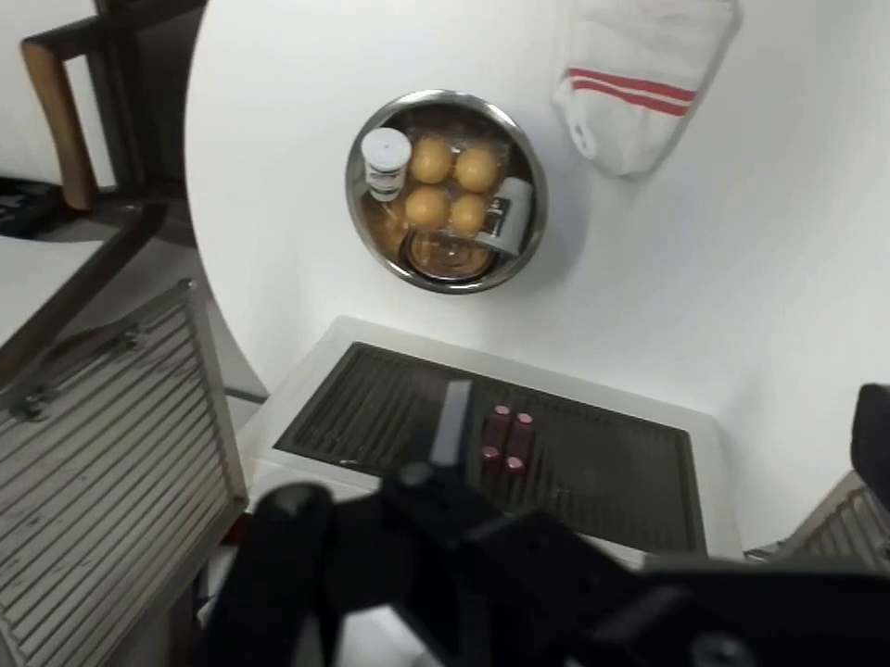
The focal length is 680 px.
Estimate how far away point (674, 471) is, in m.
0.70
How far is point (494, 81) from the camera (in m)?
0.67
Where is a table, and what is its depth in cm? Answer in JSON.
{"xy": [821, 186], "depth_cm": 66.1}
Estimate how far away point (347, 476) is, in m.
0.59
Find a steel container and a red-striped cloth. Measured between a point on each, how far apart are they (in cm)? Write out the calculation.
Steel container: pixel (540, 198), depth: about 67.0 cm
Red-striped cloth: pixel (631, 131), depth: about 64.2 cm
Offset in the image plane: about 10.3 cm
Depth offset = 67.0 - 64.2 = 2.8 cm
Distance = sqrt(offset in the image plane^2 + depth offset^2) = sqrt(10.3^2 + 2.8^2) = 10.7 cm
